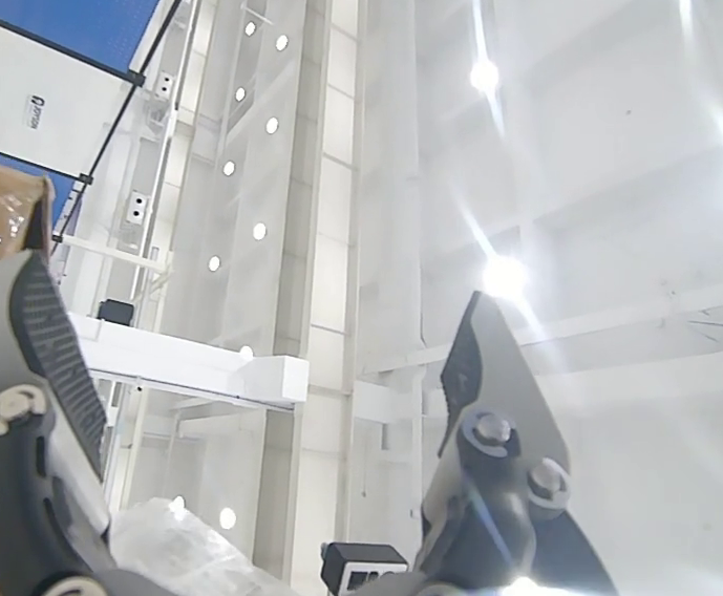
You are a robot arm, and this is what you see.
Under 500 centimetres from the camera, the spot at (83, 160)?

Yes.

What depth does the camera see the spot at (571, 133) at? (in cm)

480.8

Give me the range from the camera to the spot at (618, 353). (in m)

4.429

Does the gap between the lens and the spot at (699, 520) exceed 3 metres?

Yes.

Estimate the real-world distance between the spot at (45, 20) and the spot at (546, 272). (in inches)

170.1

